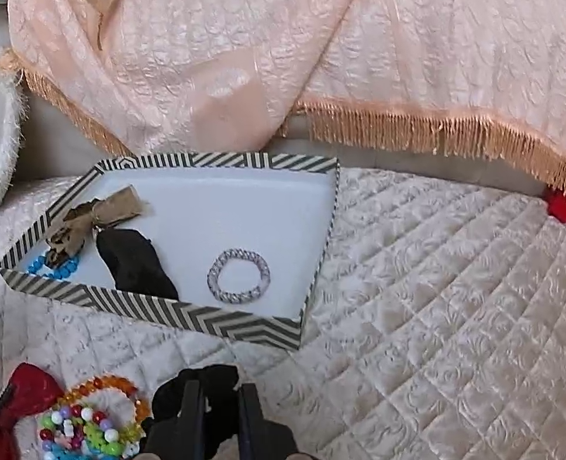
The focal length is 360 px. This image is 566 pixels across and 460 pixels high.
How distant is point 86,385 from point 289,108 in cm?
35.4

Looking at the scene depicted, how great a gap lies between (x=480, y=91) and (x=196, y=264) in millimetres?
365

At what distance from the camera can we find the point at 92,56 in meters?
0.407

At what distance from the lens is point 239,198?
0.401 m

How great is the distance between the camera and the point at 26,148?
0.561 m

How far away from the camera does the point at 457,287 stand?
0.929 feet

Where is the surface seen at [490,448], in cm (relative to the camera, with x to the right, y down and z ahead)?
(14.2, 12.7, 17.1)

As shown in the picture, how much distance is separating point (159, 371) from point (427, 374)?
0.194 m

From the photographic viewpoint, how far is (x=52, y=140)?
0.561 metres

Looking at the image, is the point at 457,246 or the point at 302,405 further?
the point at 457,246

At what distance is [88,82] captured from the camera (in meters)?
0.438

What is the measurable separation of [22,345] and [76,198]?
224 mm

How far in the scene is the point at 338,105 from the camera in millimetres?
401

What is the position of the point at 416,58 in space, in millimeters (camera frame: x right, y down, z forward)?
(156, -198, 354)

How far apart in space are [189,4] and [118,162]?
24.8 cm

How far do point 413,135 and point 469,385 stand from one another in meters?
0.285

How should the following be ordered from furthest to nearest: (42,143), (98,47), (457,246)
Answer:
(42,143) > (98,47) > (457,246)

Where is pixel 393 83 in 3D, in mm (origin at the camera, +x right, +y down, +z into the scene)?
(129, -169, 372)

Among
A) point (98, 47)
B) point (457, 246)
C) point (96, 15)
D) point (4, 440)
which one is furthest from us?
point (98, 47)

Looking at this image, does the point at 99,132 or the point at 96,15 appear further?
the point at 99,132

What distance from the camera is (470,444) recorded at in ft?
0.577

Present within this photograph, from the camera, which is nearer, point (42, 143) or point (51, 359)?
point (51, 359)

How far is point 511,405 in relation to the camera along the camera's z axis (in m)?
0.193
